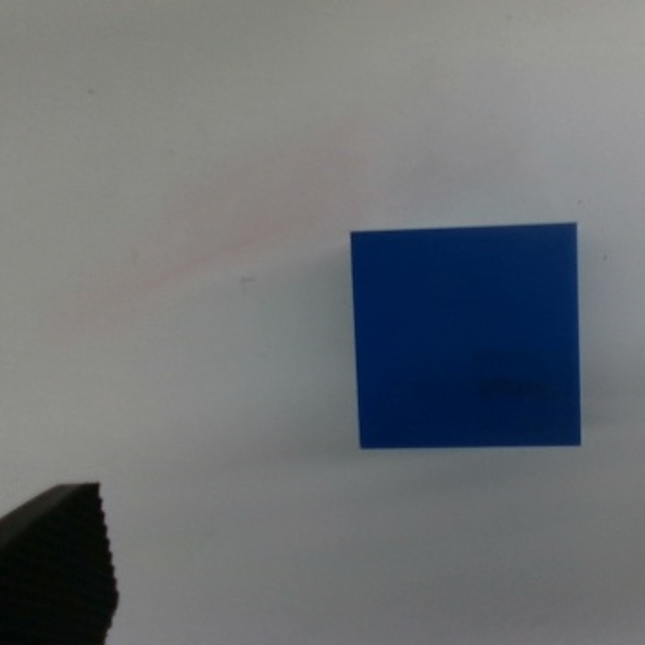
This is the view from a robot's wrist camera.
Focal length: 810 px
(1) Based on the wrist camera, what up or down move of the end effector aligns it with the blue cube @ (464, 292)? I need it in m.
Solution: up by 0.020 meters
(2) how far left-right is the blue cube @ (464, 292) relative to the hand
I need it in m.
Solution: right by 0.004 meters
(3) Checking: how far is the blue cube @ (464, 292) from my camera right now? I need it in m.
Solution: 0.168 meters
